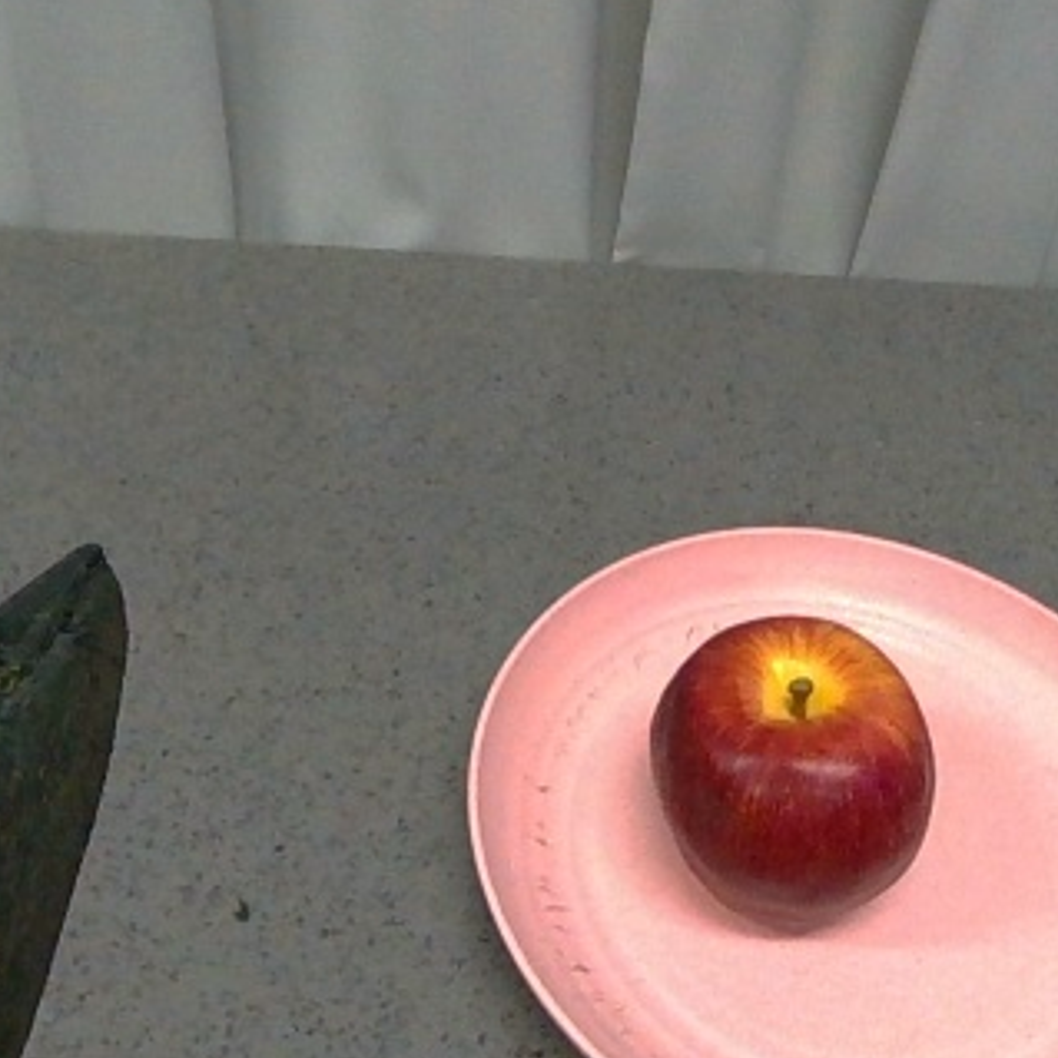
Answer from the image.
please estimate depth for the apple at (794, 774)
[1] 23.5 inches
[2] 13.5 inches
2

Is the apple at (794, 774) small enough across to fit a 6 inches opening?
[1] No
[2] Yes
2

